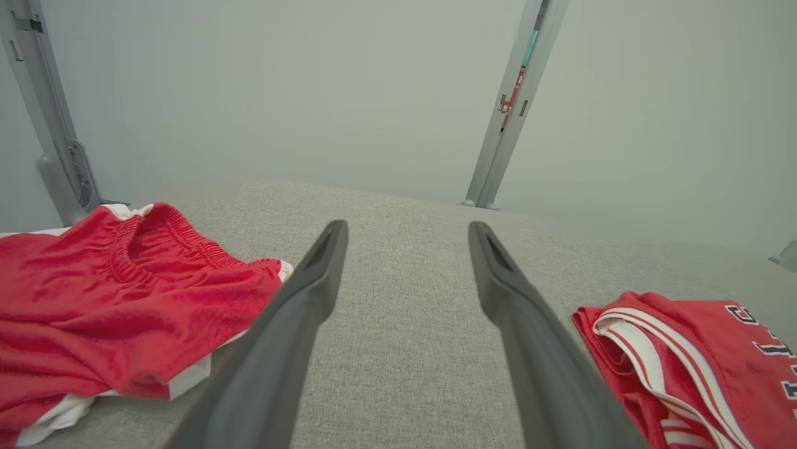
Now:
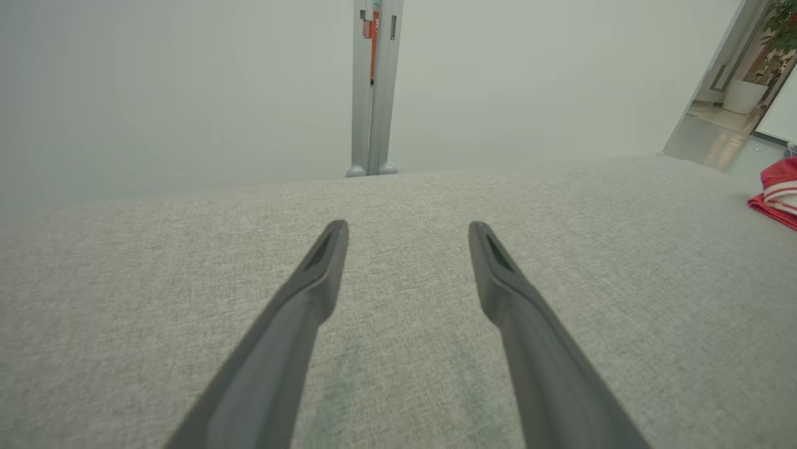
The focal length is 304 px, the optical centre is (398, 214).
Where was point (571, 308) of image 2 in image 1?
[588, 301]
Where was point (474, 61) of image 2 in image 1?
[586, 139]
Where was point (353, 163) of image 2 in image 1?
[467, 197]
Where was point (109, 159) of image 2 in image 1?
[318, 160]
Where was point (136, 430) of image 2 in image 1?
[398, 274]
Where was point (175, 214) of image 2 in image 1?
[389, 204]
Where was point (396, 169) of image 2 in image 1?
[499, 209]
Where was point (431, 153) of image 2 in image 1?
[532, 202]
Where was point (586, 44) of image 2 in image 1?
[698, 139]
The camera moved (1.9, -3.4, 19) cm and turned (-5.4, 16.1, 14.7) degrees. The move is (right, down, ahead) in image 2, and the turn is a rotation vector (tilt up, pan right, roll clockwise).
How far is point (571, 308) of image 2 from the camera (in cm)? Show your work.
Same point in image 1: (588, 301)
Lens distortion: small
Without the rotation = (588, 301) rotated by (5.4, -16.1, -14.7) degrees = (493, 228)
Shift in y = 228 - 308 = -80 px
Pixels from centre = 228 - 214 = 14 px
Depth = (focal length * move down - pixels from centre * move ahead) / shift = (304 * (-3.4) - 14 * 19) / (-80) = (-1033.6 - 266) / (-80) = -1299.6 / (-80) = 16.2 cm
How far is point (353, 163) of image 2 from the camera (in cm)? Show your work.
Same point in image 1: (467, 197)
Lens distortion: small
Without the rotation = (467, 197) rotated by (5.4, -16.1, -14.7) degrees = (371, 163)
Shift in x = 371 - 353 = 18 px
Pixels from centre = 371 - 398 = -27 px
Depth = (focal length * move right - pixels from centre * move ahead) / shift = (304 * 1.9 - (-27) * 19) / 18 = (577.6 - (-513)) / 18 = 1090.6 / 18 = 60.6 cm
